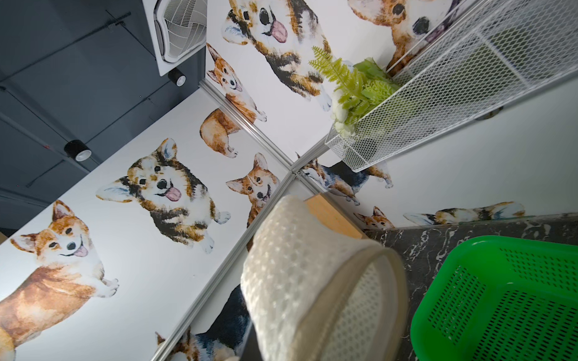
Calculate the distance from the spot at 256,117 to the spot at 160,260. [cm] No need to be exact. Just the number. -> 60
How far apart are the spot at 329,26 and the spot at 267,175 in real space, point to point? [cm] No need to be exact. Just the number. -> 55
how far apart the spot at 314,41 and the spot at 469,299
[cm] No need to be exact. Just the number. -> 63
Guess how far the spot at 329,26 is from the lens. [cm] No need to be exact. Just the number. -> 47
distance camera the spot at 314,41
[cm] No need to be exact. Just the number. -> 51
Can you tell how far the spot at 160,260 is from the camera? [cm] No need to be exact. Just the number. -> 67
